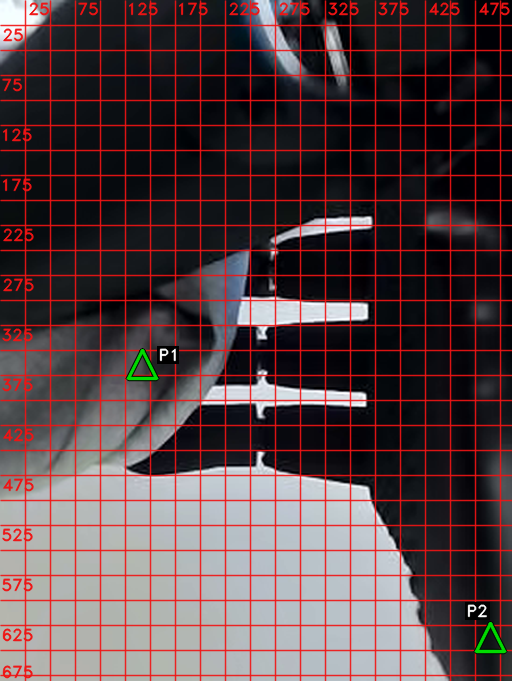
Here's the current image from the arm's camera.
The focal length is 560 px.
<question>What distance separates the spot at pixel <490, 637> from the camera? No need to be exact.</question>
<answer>60 millimetres</answer>
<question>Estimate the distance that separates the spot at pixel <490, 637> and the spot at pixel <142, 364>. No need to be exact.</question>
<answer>56 millimetres</answer>
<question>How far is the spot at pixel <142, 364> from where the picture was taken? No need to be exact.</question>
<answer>88 millimetres</answer>
